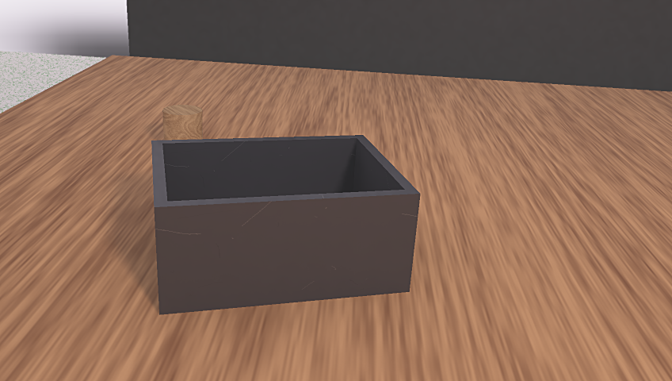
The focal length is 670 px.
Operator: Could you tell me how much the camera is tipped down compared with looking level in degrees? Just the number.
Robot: 22
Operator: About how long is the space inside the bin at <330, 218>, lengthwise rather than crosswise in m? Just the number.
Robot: 0.11
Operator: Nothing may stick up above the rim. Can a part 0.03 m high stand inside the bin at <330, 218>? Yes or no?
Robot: Yes
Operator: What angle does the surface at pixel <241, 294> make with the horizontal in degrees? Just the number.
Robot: 90
